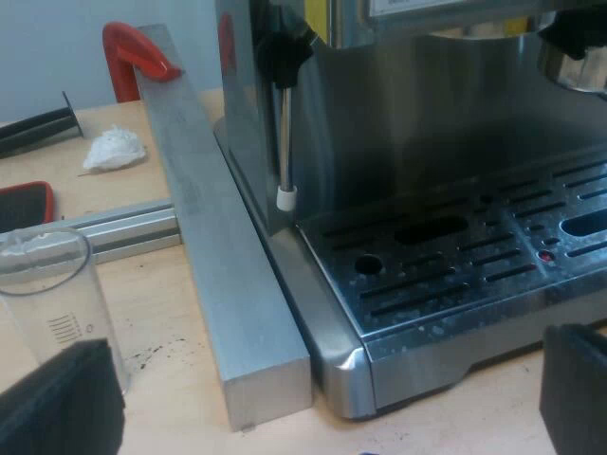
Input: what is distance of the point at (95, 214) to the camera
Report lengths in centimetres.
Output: Its depth is about 46.1 cm.
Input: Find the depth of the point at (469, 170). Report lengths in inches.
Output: The camera is 17.1 in from the point at (469, 170).
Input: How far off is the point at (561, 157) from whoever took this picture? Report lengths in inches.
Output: Approximately 17.9 in.
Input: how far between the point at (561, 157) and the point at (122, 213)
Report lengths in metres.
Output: approx 0.350 m
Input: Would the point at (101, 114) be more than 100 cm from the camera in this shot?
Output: Nope
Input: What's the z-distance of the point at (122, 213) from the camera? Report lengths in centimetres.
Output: 46.3 cm, roughly.
